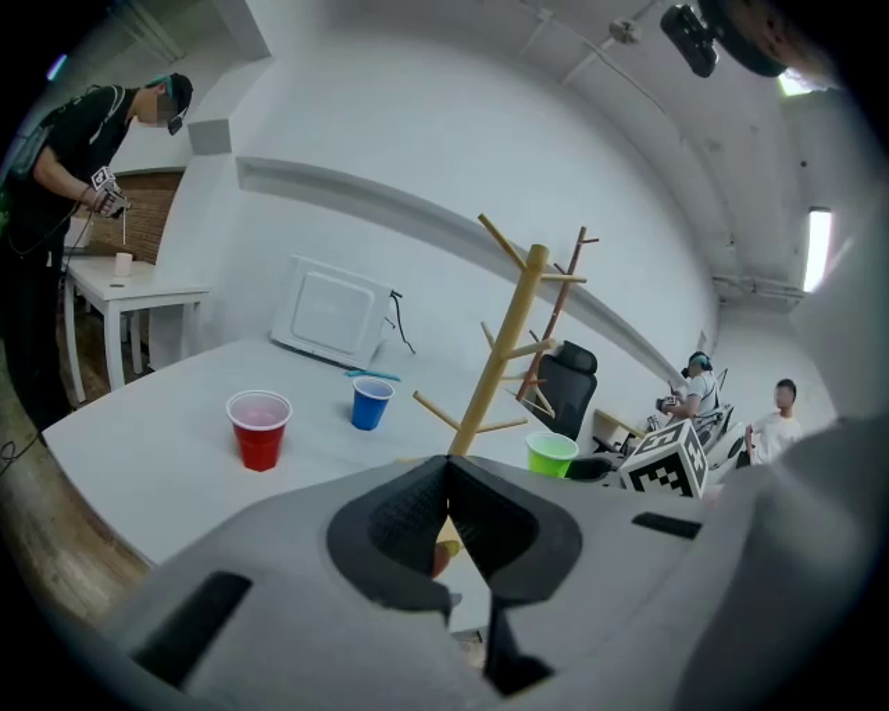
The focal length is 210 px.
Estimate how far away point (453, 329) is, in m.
1.188
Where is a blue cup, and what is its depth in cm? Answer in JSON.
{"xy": [368, 404], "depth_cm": 33.2}
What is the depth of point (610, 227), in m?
1.109
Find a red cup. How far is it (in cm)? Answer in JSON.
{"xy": [259, 428], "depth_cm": 16.1}
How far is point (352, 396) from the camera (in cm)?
44.1
